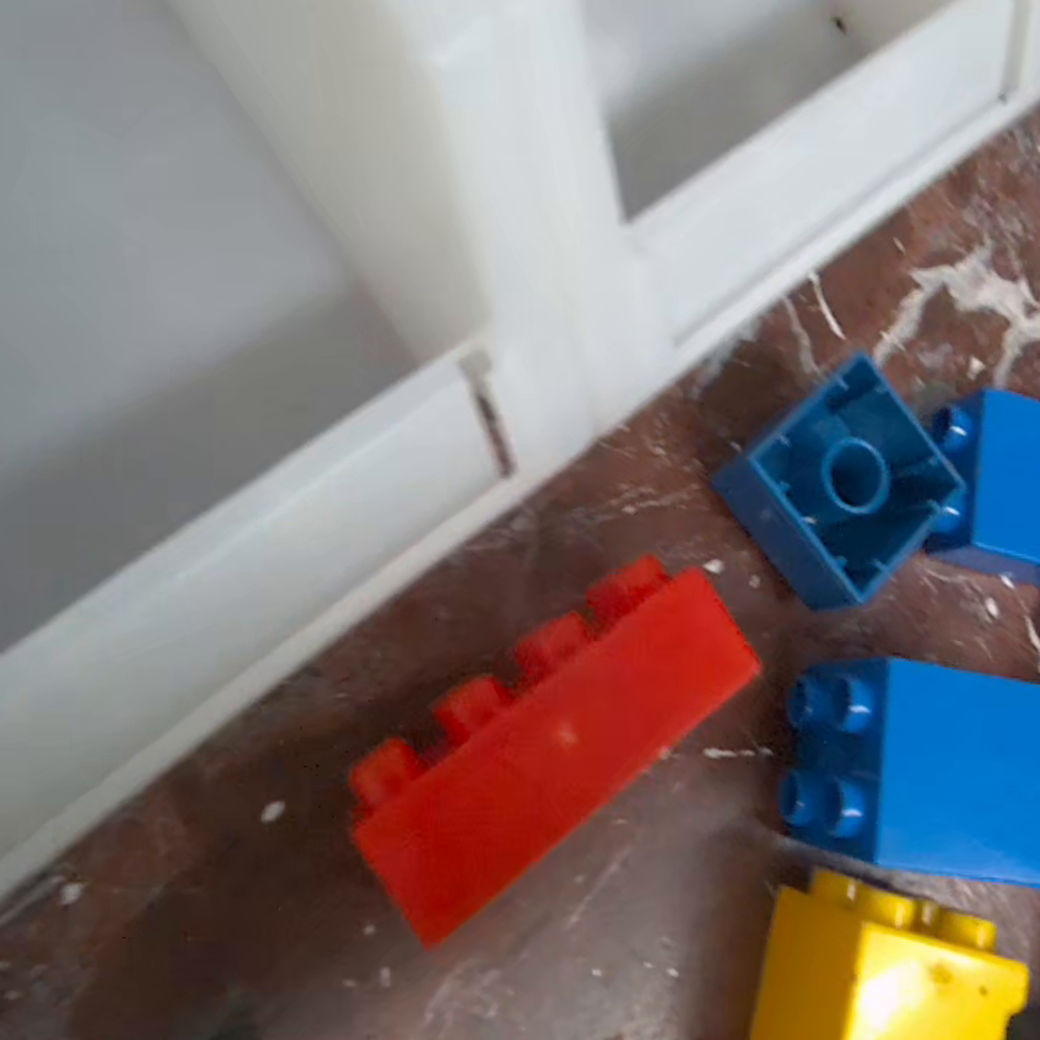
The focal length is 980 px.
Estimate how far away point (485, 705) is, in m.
0.15
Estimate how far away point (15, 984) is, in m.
0.15
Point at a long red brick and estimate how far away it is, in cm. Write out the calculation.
Pixel: (549, 746)
Opposite edges: (376, 872), (719, 597)
Apparent size = sqrt((719 - 376)^2 + (872 - 597)^2) = 440 px
Real size: about 6.3 cm
Distance from the camera = focal length * real size / apparent size = 980 * 6.3 / 440 = 14.0 cm
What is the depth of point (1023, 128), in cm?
23.0
